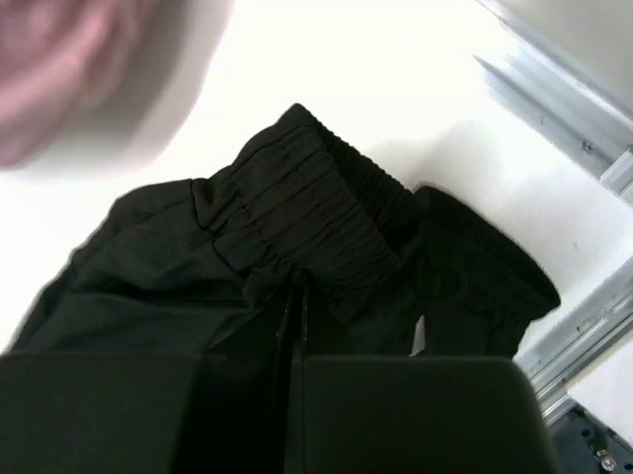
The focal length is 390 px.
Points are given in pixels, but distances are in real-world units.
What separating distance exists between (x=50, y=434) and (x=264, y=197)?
10.2 centimetres

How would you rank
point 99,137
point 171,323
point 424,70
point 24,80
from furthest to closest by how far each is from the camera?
point 99,137, point 424,70, point 24,80, point 171,323

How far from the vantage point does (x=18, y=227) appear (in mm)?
348

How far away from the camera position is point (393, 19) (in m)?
0.255

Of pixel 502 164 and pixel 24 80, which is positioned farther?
pixel 502 164

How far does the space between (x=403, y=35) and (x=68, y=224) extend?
31.3cm

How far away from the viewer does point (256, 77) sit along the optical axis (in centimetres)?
28.0

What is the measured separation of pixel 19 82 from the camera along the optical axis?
7.99 inches

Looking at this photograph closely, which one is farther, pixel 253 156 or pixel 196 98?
pixel 196 98

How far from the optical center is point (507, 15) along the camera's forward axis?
24.6 centimetres

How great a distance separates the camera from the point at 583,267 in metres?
0.269

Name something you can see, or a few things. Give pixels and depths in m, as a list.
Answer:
- gathered waistband [316,207]: 0.125 m

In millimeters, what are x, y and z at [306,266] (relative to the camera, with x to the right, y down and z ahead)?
(-4, 8, 132)

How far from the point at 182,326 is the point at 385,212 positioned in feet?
0.311

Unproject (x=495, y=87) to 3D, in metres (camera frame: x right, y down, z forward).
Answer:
(0.122, -0.106, 0.262)

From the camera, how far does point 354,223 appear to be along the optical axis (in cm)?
12.6

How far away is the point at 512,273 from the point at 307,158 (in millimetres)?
140

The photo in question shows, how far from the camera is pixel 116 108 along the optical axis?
0.304m
